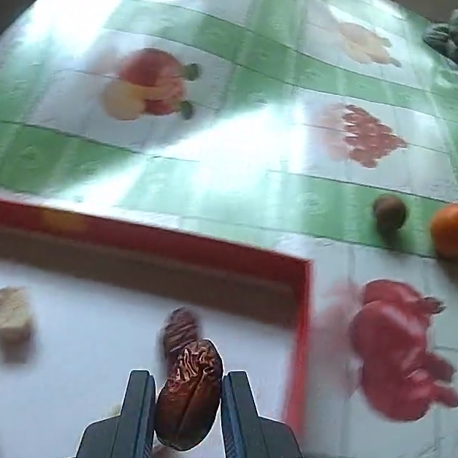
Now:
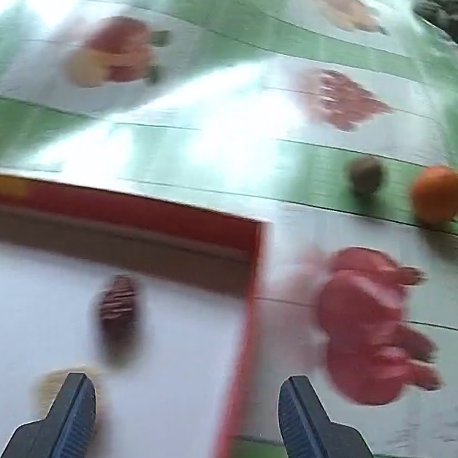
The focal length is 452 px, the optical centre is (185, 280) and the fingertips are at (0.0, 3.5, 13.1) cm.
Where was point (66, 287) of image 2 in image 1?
[124, 317]
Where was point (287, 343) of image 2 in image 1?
[327, 369]
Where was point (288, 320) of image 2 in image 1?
[327, 347]
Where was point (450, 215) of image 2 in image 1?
out of view
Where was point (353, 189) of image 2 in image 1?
[378, 224]
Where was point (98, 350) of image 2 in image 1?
[163, 380]
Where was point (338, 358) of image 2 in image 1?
[372, 381]
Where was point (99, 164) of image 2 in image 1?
[144, 198]
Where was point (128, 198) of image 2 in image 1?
[179, 235]
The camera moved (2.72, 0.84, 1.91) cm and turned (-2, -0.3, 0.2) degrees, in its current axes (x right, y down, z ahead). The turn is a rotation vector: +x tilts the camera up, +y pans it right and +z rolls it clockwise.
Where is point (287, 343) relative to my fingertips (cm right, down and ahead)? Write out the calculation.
In image 1: (327, 369)
Lens distortion: too large to triangulate
Depth ≈ 19.7 cm
Right of the camera ≈ 4.6 cm
Down from the camera ≈ 2.8 cm
From the fingertips = (right, down, depth) − fingertips = (4.6, 2.8, 19.7) − (0.0, 3.5, 13.1) = (4.6, -0.7, 6.6) cm
If I closed now, would that point be between the fingertips? no
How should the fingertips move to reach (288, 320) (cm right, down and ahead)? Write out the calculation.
In image 1: (327, 347)
Lens distortion: too large to triangulate
Depth ≈ 20.4 cm
Right of the camera = (x − centre x) × depth ÷ focal length = (288 − 185) × 20.4 ÷ 452 = 4.6 cm
Down from the camera = (y − centre y) × depth ÷ focal length = (320 − 280) × 20.4 ÷ 452 = 1.8 cm
From the fingertips = (right, down, depth) − fingertips = (4.6, 1.8, 20.4) − (0.0, 3.5, 13.1) = (4.6, -1.7, 7.3) cm
If I closed now, would that point be between the fingertips? no
